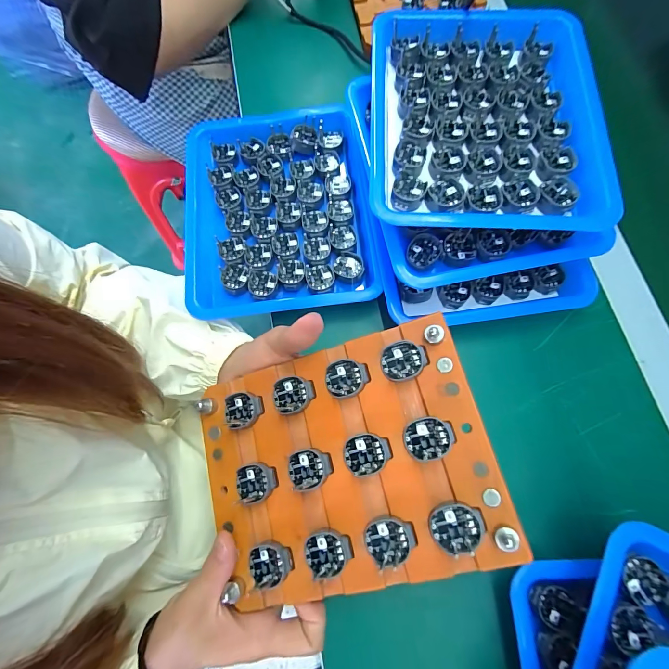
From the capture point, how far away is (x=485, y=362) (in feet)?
1.000

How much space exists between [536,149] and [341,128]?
0.187 meters

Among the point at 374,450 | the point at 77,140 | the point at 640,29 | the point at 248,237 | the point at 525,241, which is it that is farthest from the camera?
the point at 77,140

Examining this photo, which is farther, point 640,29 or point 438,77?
point 640,29

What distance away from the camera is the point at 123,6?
0.388m

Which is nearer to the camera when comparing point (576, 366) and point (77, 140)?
point (576, 366)

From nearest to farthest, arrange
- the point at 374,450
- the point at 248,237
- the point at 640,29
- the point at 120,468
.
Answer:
the point at 374,450, the point at 120,468, the point at 248,237, the point at 640,29

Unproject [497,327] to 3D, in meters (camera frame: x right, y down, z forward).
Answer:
(0.143, -0.007, 0.311)

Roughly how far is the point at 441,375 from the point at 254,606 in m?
0.191

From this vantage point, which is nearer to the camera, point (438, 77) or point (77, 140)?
point (438, 77)

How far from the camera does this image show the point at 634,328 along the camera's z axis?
0.306 meters

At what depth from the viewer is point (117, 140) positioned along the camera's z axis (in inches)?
28.22

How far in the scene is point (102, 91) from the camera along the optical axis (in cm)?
58.7

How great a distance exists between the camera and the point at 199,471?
0.358 meters

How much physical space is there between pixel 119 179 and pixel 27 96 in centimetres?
52.4

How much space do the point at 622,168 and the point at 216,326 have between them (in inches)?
65.17

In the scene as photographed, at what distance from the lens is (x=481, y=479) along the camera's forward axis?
20.9 cm

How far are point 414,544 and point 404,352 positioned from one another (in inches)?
4.53

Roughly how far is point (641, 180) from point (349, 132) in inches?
57.41

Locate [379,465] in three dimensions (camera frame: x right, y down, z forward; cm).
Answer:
(2.8, 8.2, 22.4)

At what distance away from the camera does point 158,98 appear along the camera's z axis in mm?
592

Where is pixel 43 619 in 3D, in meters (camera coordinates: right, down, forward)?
(-0.161, 0.158, 0.197)

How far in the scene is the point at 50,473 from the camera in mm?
210
